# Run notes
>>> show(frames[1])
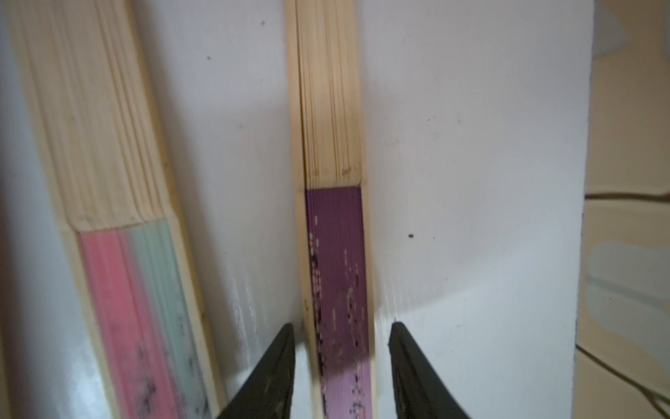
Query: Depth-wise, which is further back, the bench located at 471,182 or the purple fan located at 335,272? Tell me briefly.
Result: The bench is the farther one.
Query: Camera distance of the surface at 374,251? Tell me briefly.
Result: Roughly 11 cm from the viewpoint.
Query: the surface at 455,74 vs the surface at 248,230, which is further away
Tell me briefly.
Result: The surface at 455,74 is farther.
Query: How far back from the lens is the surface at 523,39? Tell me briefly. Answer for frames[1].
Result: Close to 12 cm.
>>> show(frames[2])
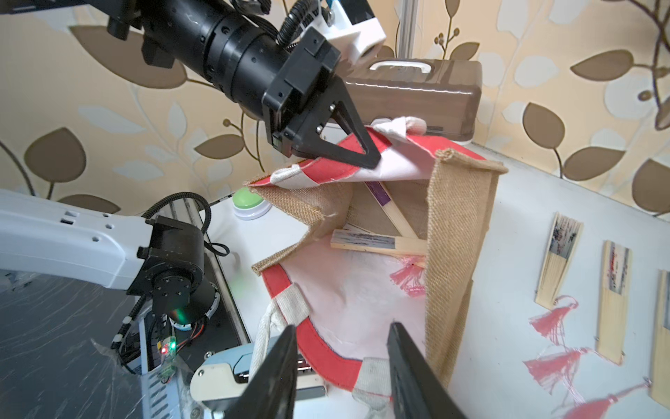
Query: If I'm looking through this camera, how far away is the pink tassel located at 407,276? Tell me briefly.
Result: That's 39 cm.
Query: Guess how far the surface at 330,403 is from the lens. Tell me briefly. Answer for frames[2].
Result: It's 29 cm away.
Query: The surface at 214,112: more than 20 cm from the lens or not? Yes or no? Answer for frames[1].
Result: No
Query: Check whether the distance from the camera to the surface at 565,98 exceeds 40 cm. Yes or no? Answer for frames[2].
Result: Yes
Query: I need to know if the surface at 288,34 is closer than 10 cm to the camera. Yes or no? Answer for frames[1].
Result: Yes
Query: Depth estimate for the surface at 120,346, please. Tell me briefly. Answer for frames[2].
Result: The surface at 120,346 sits about 33 cm away.
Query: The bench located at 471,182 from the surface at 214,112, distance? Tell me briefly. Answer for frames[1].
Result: Close to 12 cm.
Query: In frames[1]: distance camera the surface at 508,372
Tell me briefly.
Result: Maybe 15 cm.
